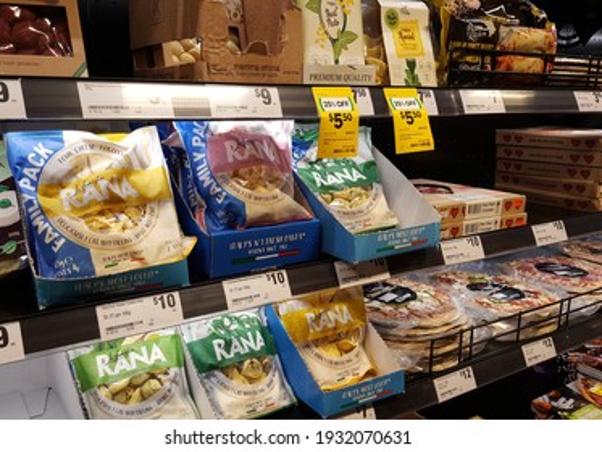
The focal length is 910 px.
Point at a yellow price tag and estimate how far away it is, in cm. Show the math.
Location: (336, 121)
Opposite edges: (334, 87), (339, 157)
Apparent size = √((339 − 334)² + (157 − 87)²) = 70 px
Actual size ≈ 9.9 cm
Distance from the camera = focal length × actual size ÷ apparent size = 910 × 9.9 ÷ 70 = 128.7 cm
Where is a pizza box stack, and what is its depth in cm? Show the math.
Location: (472, 207)
Opposite edges: (410, 181), (526, 218)
Apparent size = √((526 − 410)² + (218 − 181)²) = 122 px
Actual size ≈ 21.2 cm
Distance from the camera = focal length × actual size ÷ apparent size = 910 × 21.2 ÷ 122 = 158.1 cm
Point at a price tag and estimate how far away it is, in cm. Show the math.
Location: (125, 100)
Opposite edges: (79, 97), (170, 102)
Apparent size = √((170 − 79)² + (102 − 97)²) = 91 px
Actual size ≈ 11.2 cm
Distance from the camera = focal length × actual size ÷ apparent size = 910 × 11.2 ÷ 91 = 112.0 cm
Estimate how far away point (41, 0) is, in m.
1.169
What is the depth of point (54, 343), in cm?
112.3
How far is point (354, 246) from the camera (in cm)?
129.6
